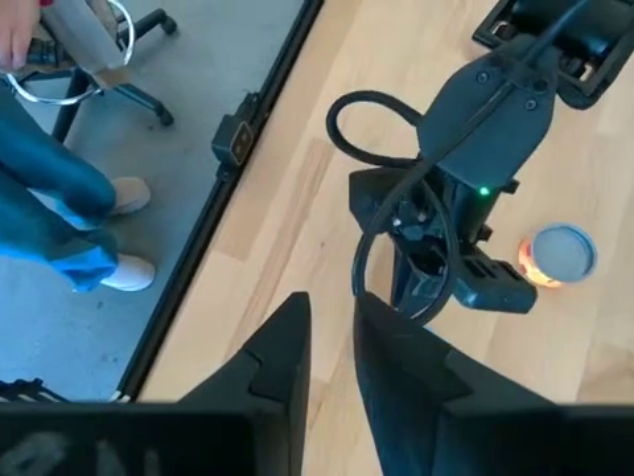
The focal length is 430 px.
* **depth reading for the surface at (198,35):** 155.1 cm
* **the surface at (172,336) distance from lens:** 48.3 cm
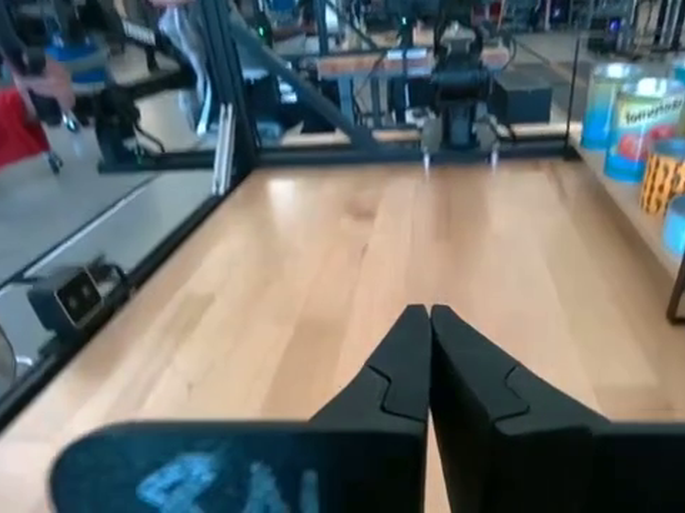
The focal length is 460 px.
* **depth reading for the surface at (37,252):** 237.3 cm
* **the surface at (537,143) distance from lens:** 73.2 cm
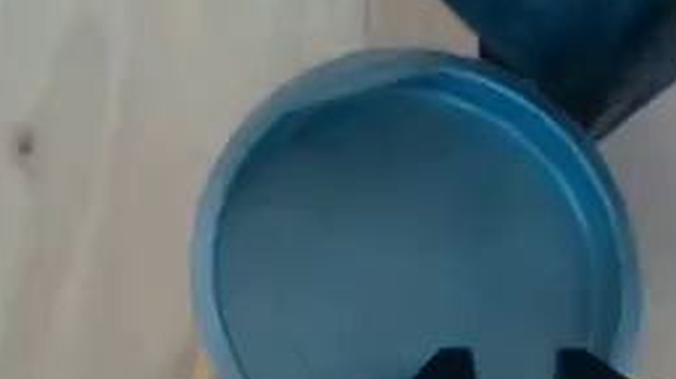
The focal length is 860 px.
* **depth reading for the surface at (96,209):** 17.0 cm
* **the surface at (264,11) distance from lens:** 19.1 cm
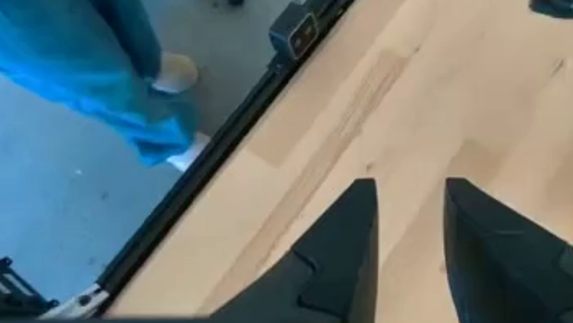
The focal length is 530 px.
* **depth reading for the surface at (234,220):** 54.5 cm
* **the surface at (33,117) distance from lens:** 152.9 cm
